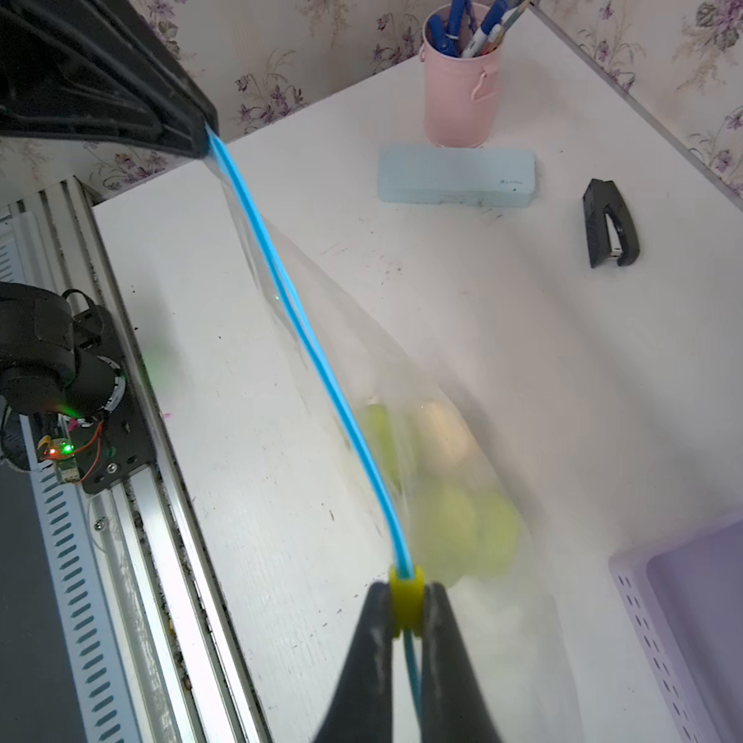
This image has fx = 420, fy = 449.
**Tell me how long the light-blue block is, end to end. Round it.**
19 centimeters

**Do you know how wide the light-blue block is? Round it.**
7 centimeters

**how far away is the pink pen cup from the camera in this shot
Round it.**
49 centimeters

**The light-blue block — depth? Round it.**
53 centimeters

